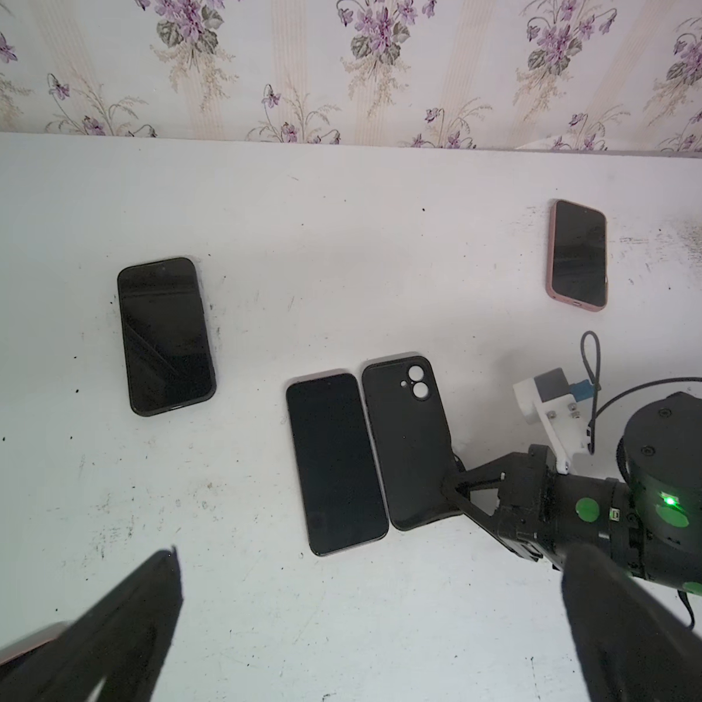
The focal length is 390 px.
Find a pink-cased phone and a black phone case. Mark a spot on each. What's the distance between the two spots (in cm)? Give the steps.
Pink-cased phone: at (591, 308), depth ≈ 48.1 cm
Black phone case: at (408, 420), depth ≈ 39.1 cm
Gap in the image plane ≈ 25.7 cm
Depth gap = 48.1 − 39.1 = 9.0 cm
Total distance = √(gap in the image plane² + depth gap²) = √(25.7² + 9.0²) = 27.2 cm
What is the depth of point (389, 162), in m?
0.53
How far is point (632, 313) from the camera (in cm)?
49.4
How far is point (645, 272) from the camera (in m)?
0.52
